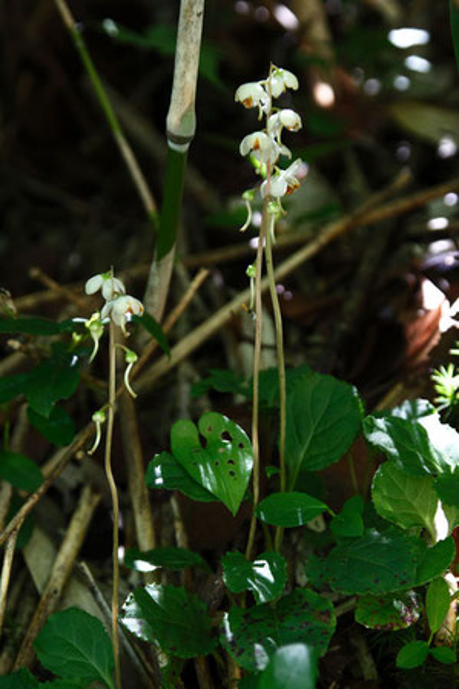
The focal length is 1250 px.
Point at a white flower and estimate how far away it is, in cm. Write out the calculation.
Pixel: (263, 148)
Edges: (241, 141), (290, 155)
Size in the image = √((290 - 241)² + (155 - 141)²) = 51 px
Physical size ≈ 1.7 cm
Depth = focal length × physical size / size in the image = 1250 × 1.7 / 51 = 41.7 cm
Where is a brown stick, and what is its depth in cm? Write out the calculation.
Pixel: (59, 571)
Edges: (17, 668), (92, 491)
Size in the image = √((92 - 17)² + (668 - 491)²) = 192 px
Physical size ≈ 7.7 cm
Depth = focal length × physical size / size in the image = 1250 × 7.7 / 192 = 50.1 cm
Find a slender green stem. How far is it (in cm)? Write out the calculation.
Pixel: (281, 361)
Edges: (272, 214), (278, 548)
Size in the image = √((278 - 272)² + (548 - 214)²) = 334 px
Physical size ≈ 11.5 cm
Depth = focal length × physical size / size in the image = 1250 × 11.5 / 334 = 43.0 cm
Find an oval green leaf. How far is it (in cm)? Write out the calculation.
Pixel: (320, 422)
Edges: (292, 487), (333, 378)
Size in the image = √((333 - 292)² + (487 - 378)²) = 116 px
Physical size ≈ 4.4 cm
Depth = focal length × physical size / size in the image = 1250 × 4.4 / 116 = 47.4 cm
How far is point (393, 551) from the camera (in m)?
0.420
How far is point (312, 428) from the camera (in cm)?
47.5
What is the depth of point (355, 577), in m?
0.416
